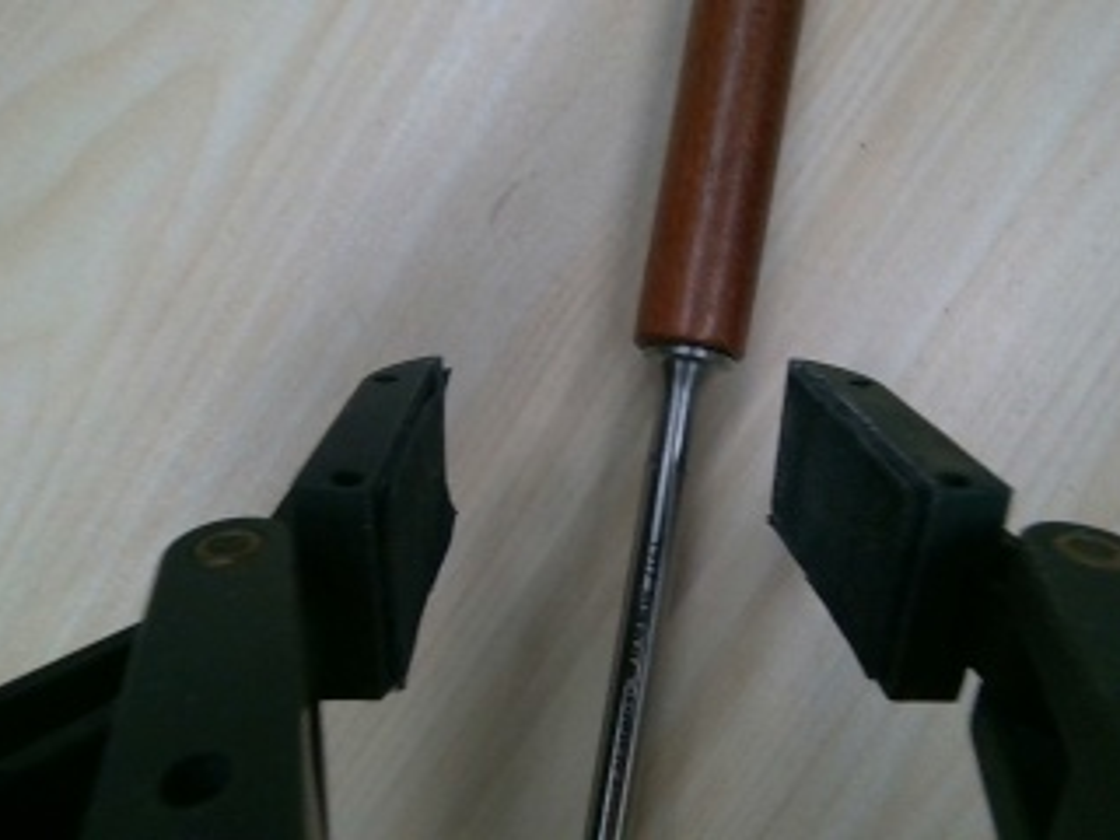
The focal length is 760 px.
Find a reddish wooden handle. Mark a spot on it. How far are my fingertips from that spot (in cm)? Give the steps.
Where the fingertips would meet: at (631, 433), depth ≈ 11.2 cm
Reddish wooden handle: at (694, 313), depth ≈ 11.2 cm
Ahead = object depth − fingertip depth = 11.2 − 11.2 = 0.0 cm
Right of the fingertips ≈ 0.9 cm
Down from the fingertips ≈ -1.8 cm
Distance = √(ahead² + right² + down²) = √(0.0² + 0.9² + (-1.8)²) = 2.0 cm
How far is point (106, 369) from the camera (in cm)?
13.4
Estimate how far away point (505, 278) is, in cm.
13.2
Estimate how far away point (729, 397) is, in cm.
13.0
